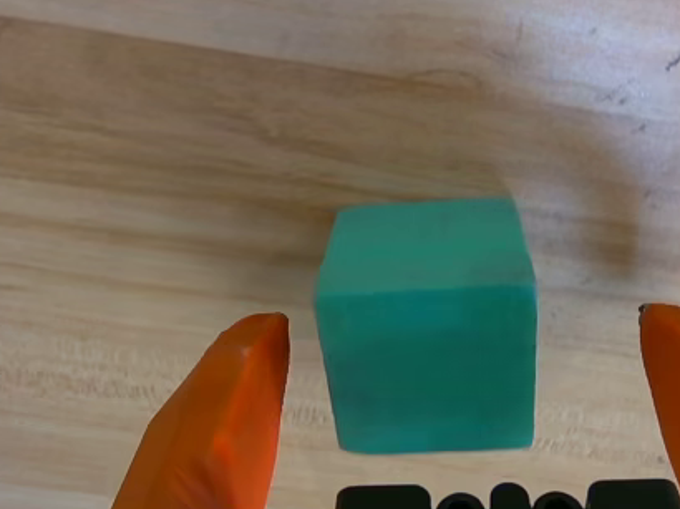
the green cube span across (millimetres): 40
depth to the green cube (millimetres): 117
